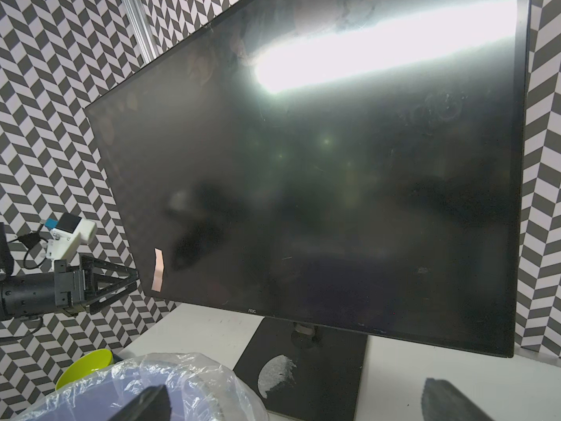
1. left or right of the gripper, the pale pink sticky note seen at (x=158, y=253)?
left
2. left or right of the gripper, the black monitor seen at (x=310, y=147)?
right
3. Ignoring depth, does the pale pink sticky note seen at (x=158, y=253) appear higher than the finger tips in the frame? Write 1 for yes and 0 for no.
1
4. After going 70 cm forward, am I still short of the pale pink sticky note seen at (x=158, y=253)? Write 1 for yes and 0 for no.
0
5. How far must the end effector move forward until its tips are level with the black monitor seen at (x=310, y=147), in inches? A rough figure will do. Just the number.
9
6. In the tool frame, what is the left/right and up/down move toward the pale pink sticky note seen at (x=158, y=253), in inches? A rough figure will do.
8 to the left and 6 down
